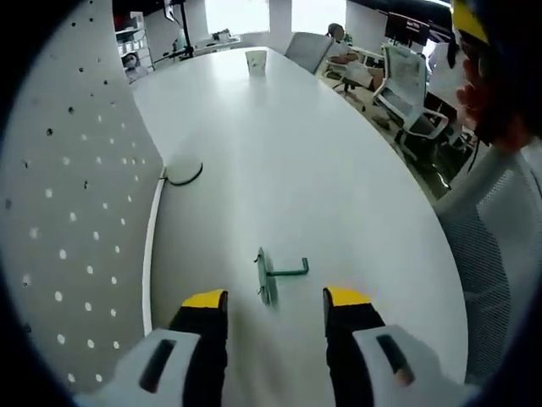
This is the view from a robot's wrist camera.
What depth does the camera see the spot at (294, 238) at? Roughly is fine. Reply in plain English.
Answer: It's 16 cm away.
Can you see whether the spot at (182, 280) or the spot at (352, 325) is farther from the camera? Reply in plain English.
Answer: The spot at (182, 280) is more distant.
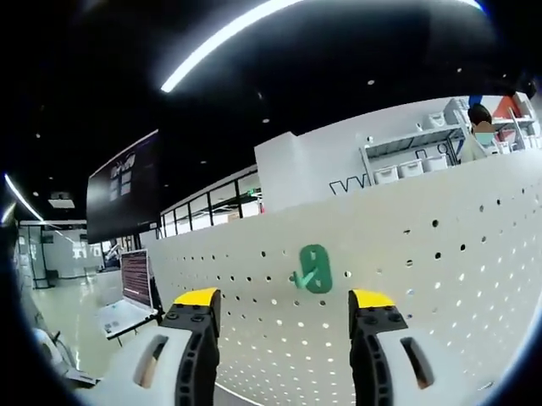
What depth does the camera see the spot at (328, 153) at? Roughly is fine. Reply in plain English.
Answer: It's 257 cm away.
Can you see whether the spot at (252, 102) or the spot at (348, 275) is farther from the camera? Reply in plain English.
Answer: The spot at (252, 102) is more distant.
